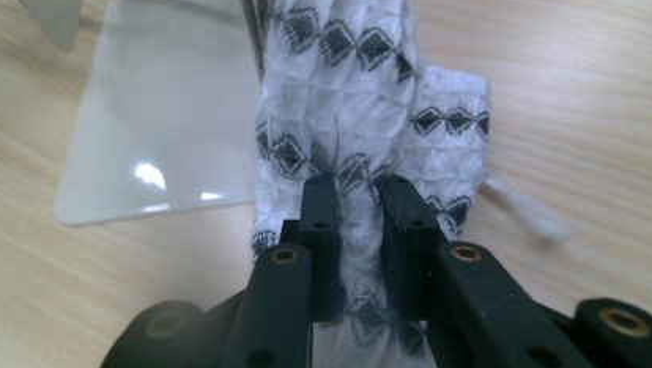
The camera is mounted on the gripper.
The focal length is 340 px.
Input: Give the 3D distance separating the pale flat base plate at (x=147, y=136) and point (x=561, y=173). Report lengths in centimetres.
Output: approximately 16.5 cm
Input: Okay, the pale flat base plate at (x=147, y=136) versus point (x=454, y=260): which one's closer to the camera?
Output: point (x=454, y=260)
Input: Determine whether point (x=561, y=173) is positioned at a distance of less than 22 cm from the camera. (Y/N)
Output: Y
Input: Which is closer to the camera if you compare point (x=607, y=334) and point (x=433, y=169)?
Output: point (x=607, y=334)
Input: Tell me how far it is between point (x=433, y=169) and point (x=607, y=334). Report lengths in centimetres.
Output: approximately 6.3 cm
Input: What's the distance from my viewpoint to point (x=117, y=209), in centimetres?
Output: approximately 12.7 cm
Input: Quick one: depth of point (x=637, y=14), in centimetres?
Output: approximately 16.7 cm
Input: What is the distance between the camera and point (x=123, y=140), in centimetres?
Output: approximately 14.2 cm
